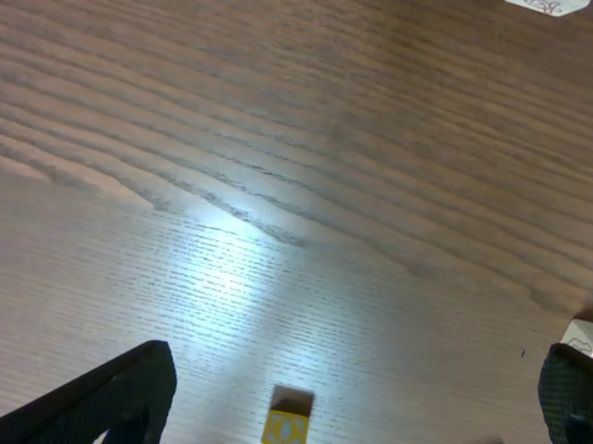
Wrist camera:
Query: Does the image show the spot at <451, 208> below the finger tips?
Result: No.
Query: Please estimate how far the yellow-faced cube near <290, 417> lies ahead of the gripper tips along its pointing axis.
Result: It's 0.12 m.
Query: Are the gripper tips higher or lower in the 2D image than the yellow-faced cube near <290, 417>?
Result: The gripper tips are higher in the 2D image.
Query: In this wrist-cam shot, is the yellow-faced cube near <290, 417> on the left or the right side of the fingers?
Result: Left!
